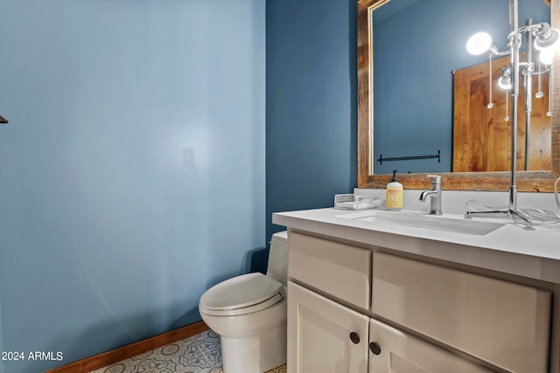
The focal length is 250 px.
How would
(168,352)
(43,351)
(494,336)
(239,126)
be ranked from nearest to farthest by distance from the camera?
(494,336) → (43,351) → (168,352) → (239,126)

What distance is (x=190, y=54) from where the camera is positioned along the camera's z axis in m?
1.55

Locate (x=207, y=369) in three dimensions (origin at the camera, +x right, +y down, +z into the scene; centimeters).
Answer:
(-38, 95, 129)

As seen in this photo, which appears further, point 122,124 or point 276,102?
point 276,102

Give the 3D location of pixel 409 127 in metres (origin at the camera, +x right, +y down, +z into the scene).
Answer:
(0.61, -0.28, 1.17)

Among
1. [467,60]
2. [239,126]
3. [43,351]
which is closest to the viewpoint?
[467,60]

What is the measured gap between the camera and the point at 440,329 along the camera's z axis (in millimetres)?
533

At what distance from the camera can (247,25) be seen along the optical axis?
1.80 meters

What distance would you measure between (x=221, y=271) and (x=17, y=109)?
1.34 m

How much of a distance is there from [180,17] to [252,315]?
1.73 m

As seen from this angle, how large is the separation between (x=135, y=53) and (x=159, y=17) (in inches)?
10.8

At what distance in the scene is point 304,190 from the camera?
1601 millimetres

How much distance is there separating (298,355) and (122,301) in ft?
3.40

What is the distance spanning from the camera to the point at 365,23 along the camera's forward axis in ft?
4.17

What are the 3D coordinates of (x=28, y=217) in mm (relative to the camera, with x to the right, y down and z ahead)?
(-1164, 142, 1146)

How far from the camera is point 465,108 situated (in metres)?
0.99

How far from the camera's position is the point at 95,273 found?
4.23 ft

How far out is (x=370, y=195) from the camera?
125 cm

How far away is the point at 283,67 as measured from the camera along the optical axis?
5.72 ft

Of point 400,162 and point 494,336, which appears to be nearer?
point 494,336

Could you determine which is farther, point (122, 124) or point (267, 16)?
point (267, 16)

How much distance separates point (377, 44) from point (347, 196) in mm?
790

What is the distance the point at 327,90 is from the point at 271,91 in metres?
0.55
